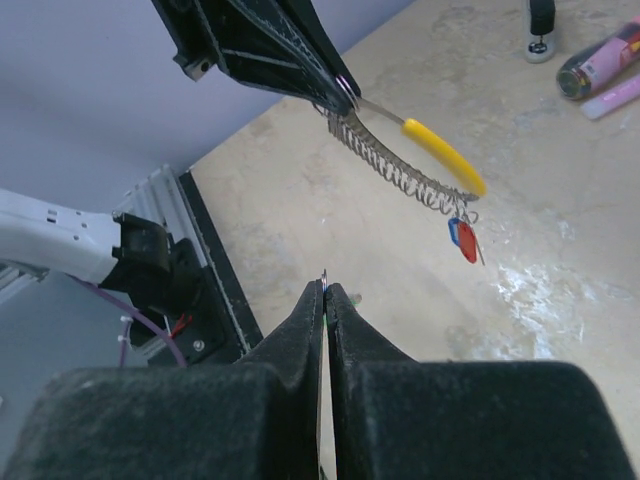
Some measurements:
<question>Check if point [541, 95] is closer to camera than point [567, 463]. Write 1 for yes and 0 for no.</question>
<answer>0</answer>
<question>Depth check: which is nearer the camera, point [181, 457] or point [511, 166]?</question>
<answer>point [181, 457]</answer>
<question>Please report the distance between the lens and point [287, 244].</question>
<answer>~54.1 centimeters</answer>
<question>From point [547, 120], how far is point [287, 244]?</question>
<answer>~36.5 centimeters</answer>
<question>What depth does the camera see point [547, 120] at?</question>
<answer>~47.8 centimeters</answer>
